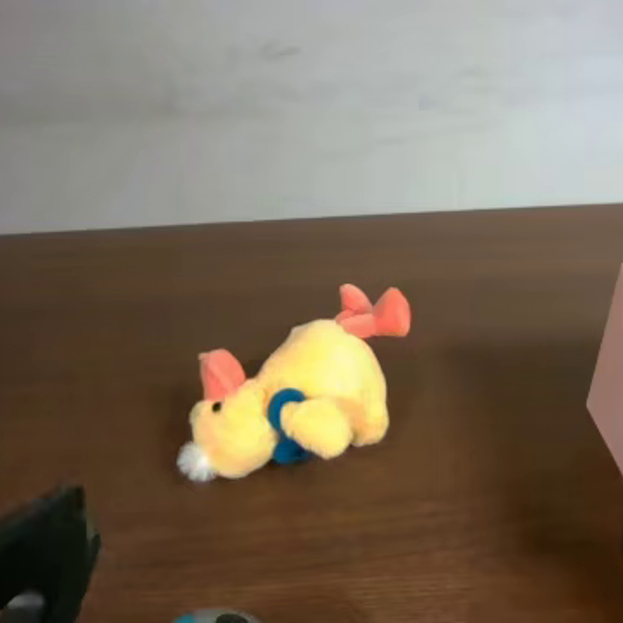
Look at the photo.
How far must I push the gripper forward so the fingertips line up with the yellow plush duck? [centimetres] Around 17.3 cm
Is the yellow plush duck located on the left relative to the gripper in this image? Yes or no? Yes
